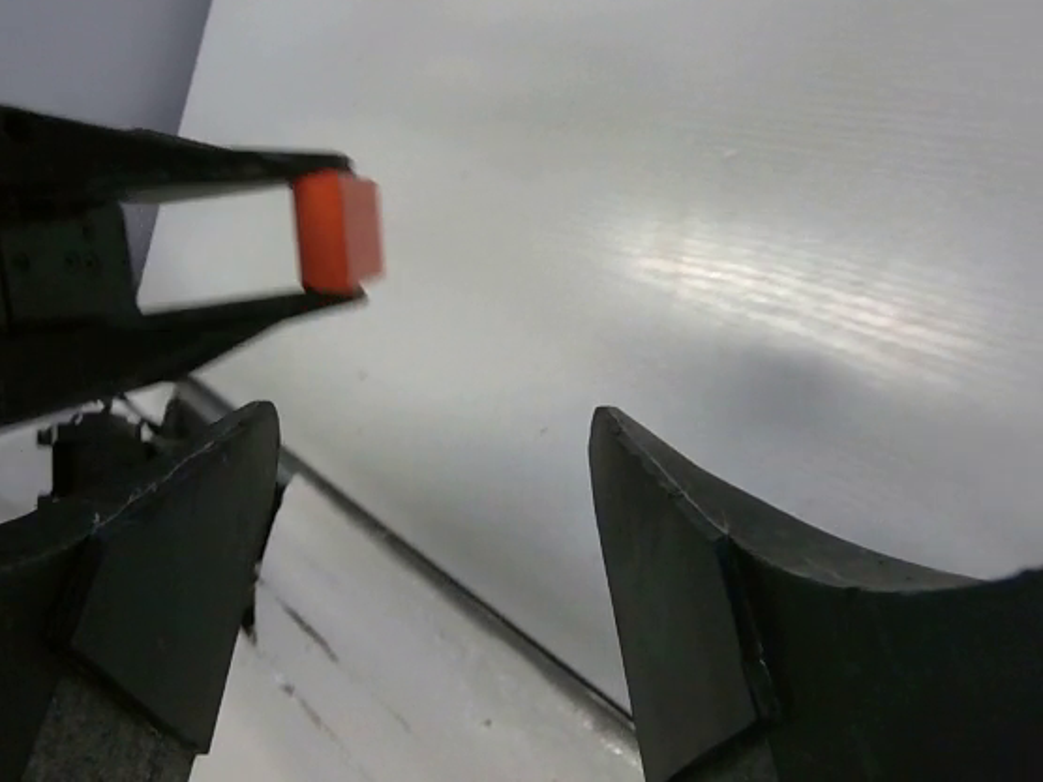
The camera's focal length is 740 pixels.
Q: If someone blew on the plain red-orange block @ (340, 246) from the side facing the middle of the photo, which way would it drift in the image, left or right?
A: left
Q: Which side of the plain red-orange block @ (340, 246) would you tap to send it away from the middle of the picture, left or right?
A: right
